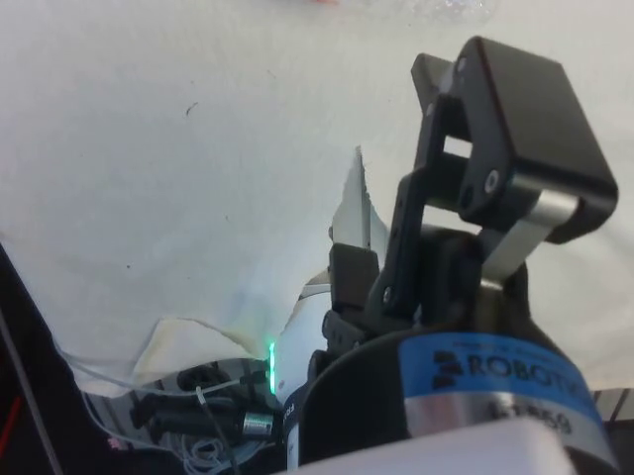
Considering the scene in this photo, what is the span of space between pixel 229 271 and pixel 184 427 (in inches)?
11.04

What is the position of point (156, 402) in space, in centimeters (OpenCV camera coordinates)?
(-22.2, 21.0, 82.5)

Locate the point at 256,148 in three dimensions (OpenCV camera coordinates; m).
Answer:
(-0.059, -0.093, 0.562)

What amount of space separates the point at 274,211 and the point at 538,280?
31.3 centimetres

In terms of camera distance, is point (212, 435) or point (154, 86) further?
point (212, 435)

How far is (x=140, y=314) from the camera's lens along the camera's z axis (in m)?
0.712

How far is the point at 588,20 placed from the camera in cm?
48.8

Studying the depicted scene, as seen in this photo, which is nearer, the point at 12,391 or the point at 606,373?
the point at 606,373

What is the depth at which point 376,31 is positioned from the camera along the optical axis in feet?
1.609

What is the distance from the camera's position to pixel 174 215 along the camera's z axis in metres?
0.613

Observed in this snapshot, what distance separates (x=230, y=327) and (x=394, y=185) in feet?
0.876

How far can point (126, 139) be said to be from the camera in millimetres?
552

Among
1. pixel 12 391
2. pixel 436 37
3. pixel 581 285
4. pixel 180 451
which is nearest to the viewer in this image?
pixel 436 37

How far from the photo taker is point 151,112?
0.534m

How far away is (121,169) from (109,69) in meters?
0.101

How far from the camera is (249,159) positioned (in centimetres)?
57.0

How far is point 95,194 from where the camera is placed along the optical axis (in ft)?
1.948
